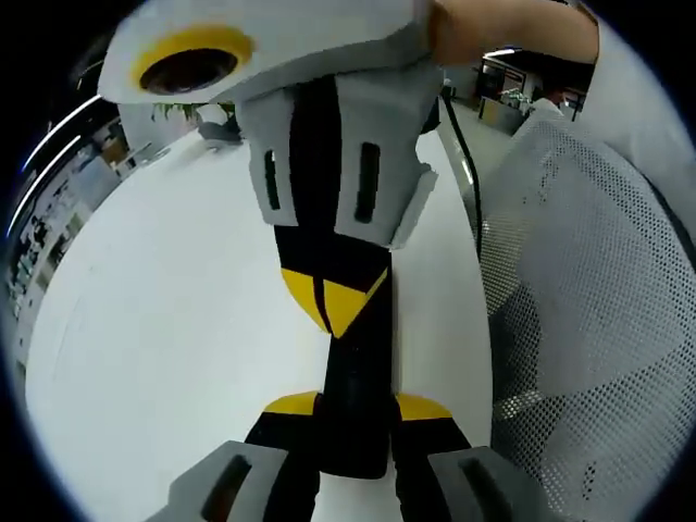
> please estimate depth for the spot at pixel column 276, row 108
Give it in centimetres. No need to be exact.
Around 6 centimetres.
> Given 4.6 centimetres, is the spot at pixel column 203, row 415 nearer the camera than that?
No.
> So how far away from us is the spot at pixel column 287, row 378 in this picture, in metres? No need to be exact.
Around 0.13 metres.
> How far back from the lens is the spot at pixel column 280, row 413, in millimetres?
Around 79 millimetres.
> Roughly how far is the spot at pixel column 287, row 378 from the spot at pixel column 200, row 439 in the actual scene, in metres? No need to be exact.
Around 0.08 metres.
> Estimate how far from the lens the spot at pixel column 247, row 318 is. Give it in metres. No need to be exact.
Around 0.16 metres.
